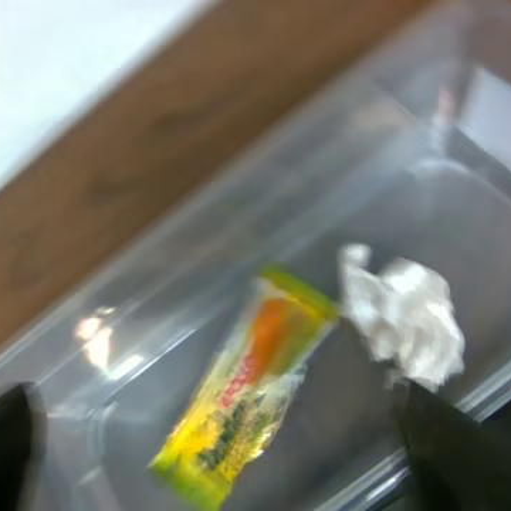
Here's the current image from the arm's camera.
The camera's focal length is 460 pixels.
**Question:** How much reach is still needed along the approach axis to get level with the wrapper at (222, 435)?
**Answer:** 11.1 cm.

**Question:** If I want the fingers aimed exactly at the wrapper at (222, 435), how do I shift them without going forward?
**Answer:** 0.7 cm right, 11.8 cm down.

